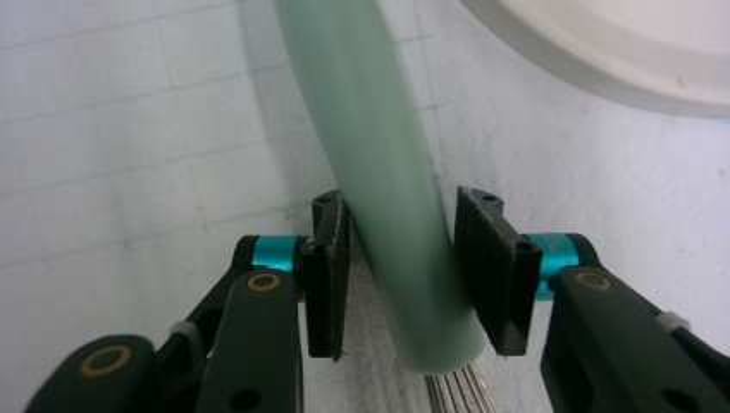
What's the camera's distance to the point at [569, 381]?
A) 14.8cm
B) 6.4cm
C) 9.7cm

B

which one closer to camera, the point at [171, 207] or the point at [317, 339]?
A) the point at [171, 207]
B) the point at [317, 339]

B

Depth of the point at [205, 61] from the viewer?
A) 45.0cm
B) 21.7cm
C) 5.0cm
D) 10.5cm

D

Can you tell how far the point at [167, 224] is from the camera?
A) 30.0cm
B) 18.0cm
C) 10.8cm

C

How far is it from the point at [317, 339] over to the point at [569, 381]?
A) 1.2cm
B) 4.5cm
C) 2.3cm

B

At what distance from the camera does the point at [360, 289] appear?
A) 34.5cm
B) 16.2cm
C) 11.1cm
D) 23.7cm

C

